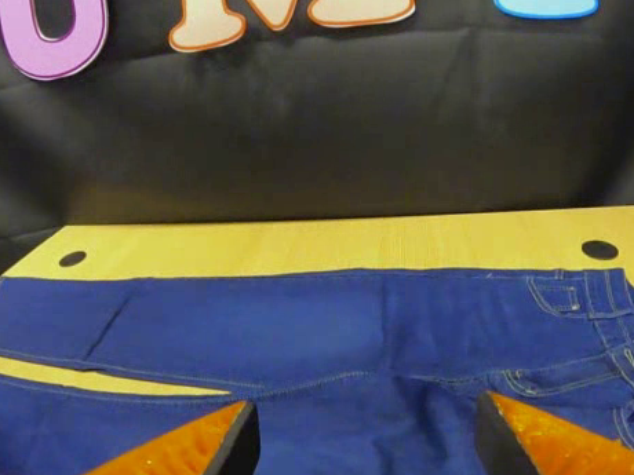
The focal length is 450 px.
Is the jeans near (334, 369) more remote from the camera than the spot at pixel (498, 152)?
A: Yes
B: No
B: No
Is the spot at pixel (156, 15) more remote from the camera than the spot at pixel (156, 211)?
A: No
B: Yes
A: No
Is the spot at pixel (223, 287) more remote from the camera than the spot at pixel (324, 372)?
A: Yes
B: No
A: Yes
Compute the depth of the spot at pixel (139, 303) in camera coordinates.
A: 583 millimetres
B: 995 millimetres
A: 583 millimetres
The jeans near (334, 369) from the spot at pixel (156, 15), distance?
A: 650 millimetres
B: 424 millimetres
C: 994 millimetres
A: 650 millimetres
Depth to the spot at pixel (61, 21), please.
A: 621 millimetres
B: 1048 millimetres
A: 621 millimetres
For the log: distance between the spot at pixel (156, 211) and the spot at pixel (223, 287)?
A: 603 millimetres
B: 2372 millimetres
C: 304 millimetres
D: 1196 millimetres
C: 304 millimetres
